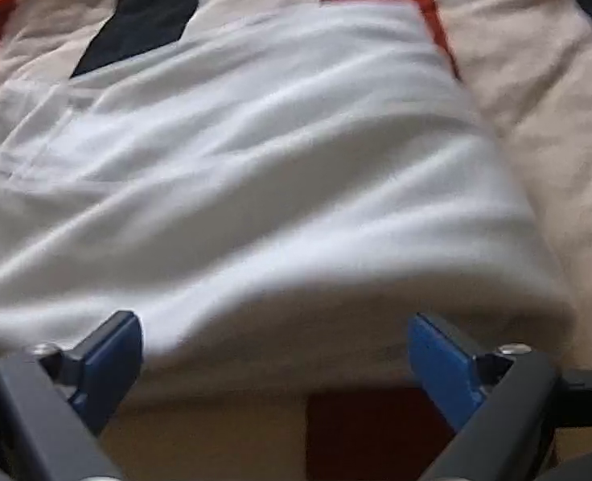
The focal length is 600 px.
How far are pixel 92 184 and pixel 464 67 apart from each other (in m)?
0.249

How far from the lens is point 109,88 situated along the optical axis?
0.392 meters

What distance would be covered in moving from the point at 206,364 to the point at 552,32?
0.342 m

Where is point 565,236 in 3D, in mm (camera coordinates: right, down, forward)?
(126, 0, 261)

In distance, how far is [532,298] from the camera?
0.689 feet

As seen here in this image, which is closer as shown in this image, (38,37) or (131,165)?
(131,165)

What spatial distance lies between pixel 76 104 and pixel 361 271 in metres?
0.275

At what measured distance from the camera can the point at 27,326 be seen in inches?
9.50

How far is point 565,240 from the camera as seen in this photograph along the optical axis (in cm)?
25.9

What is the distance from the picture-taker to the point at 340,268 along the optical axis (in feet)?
0.706

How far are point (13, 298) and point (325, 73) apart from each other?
0.211 m

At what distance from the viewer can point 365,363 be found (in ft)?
0.738

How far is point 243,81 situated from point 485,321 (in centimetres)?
22.1

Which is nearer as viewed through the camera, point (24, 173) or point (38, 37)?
point (24, 173)

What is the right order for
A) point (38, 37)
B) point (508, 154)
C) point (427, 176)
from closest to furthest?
point (427, 176) → point (508, 154) → point (38, 37)

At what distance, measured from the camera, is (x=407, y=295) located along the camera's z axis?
21.1cm

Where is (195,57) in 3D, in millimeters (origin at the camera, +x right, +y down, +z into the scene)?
(-67, -123, 386)

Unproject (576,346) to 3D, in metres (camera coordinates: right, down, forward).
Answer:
(0.111, 0.044, 0.218)

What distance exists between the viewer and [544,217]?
0.273 m

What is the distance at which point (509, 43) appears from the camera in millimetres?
389

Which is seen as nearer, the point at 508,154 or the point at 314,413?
the point at 314,413

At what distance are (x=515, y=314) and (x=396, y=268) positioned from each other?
50 millimetres

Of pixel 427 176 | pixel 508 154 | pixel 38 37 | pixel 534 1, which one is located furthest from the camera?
pixel 38 37
